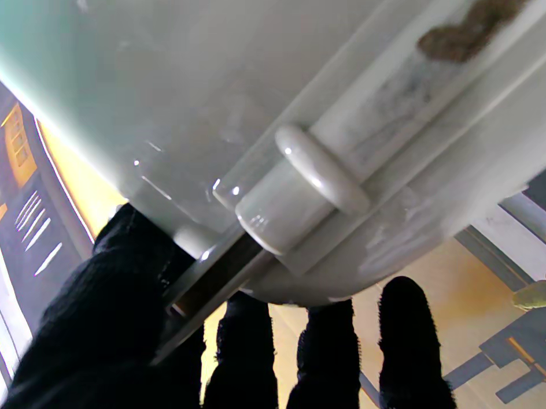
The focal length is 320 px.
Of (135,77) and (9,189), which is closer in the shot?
(135,77)

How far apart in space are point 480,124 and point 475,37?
16 millimetres

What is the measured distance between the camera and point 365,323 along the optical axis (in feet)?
0.95

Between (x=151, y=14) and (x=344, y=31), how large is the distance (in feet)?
0.13

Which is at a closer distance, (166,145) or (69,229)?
(166,145)

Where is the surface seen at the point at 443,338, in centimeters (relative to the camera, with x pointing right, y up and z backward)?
(13.9, -11.0, -26.1)

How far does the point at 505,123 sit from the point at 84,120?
88 millimetres

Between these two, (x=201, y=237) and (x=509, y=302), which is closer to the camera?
(x=201, y=237)

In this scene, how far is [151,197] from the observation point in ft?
0.25

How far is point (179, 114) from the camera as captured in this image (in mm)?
70

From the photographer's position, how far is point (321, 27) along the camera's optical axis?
0.06 m

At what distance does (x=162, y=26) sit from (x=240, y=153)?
3.0cm

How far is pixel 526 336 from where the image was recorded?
24.3 centimetres

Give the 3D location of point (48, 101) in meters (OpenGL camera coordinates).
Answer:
(-0.050, 0.023, -0.068)

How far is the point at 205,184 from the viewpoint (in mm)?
74

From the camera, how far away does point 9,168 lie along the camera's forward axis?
0.57 meters

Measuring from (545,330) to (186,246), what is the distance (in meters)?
0.29

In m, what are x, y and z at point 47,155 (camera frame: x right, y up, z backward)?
(-0.387, 0.084, -0.521)

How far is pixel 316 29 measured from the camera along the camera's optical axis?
0.208 feet

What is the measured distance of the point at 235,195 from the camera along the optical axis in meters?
0.07

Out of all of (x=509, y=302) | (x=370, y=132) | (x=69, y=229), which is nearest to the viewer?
(x=370, y=132)

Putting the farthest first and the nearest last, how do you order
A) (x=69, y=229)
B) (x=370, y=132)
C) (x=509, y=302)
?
(x=69, y=229), (x=509, y=302), (x=370, y=132)

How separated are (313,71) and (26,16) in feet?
0.20
